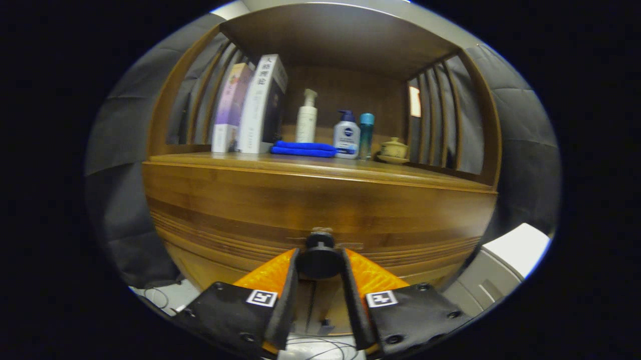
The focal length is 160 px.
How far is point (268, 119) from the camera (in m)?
0.31
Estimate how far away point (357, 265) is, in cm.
10.9
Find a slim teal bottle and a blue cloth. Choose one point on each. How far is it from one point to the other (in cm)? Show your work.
Slim teal bottle: pixel (366, 116), depth ~ 36.4 cm
Blue cloth: pixel (292, 145), depth ~ 31.6 cm
Gap across the image ~ 19.8 cm
Depth gap = 36.4 - 31.6 = 4.8 cm
Total distance = sqrt(gap across the image**2 + depth gap**2) = sqrt(19.8**2 + 4.8**2) = 20.4 cm
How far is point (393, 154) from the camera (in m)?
0.39
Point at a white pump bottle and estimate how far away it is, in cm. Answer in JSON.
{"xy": [306, 120], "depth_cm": 35.8}
